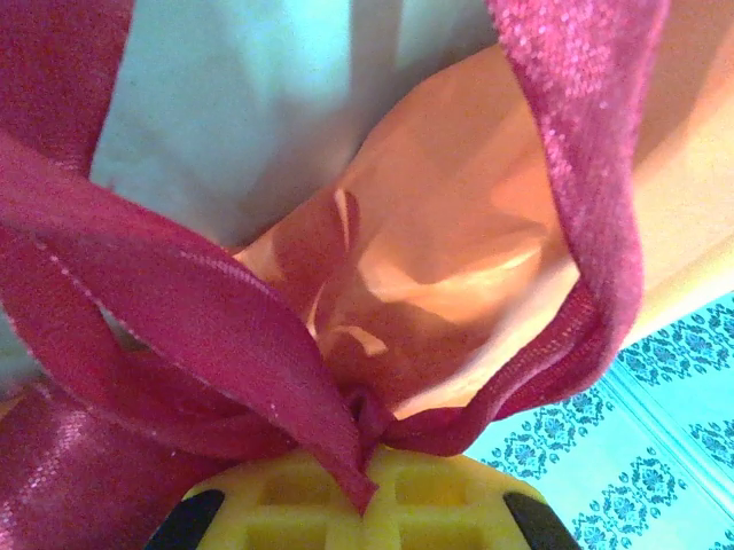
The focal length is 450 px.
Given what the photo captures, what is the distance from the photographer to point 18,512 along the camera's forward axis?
0.069 metres

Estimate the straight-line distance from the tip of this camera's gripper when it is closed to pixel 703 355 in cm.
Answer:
59.7

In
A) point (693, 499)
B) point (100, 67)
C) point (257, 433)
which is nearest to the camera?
point (100, 67)

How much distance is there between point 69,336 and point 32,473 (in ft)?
0.087

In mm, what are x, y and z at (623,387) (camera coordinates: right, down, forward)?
(389, 161, 659)

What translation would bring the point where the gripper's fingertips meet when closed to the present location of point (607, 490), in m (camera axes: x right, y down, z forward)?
(0.348, 0.265, 0.534)

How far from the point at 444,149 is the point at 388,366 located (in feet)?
0.112

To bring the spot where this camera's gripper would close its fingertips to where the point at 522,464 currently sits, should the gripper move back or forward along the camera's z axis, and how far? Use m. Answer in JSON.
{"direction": "forward", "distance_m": 0.546}

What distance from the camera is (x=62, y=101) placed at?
49 millimetres

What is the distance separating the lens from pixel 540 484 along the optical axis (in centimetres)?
63.1

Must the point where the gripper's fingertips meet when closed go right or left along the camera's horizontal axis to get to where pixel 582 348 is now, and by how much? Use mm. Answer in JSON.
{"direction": "right", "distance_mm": 27}

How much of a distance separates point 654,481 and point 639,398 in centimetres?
11.6

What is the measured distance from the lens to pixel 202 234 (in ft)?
0.289

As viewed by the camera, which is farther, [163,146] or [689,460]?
[689,460]

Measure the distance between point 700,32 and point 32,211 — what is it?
2.85 inches

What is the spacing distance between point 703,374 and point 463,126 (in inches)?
25.26

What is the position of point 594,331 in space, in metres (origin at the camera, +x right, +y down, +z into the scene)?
(0.029, 0.006, 0.055)

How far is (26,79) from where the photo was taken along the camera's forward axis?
4.6 cm

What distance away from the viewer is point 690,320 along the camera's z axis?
51.1 centimetres

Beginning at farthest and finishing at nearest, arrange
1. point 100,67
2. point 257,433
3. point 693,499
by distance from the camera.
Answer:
point 693,499, point 257,433, point 100,67

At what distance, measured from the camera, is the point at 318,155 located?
3.63 inches

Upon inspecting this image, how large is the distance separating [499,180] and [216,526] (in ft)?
0.190

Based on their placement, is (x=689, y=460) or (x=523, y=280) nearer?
(x=523, y=280)

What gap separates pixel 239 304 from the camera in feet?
0.175

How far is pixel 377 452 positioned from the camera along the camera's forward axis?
0.250 feet

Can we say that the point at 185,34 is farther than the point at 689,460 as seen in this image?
No

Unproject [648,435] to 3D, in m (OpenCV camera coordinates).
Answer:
(0.423, 0.230, 0.652)
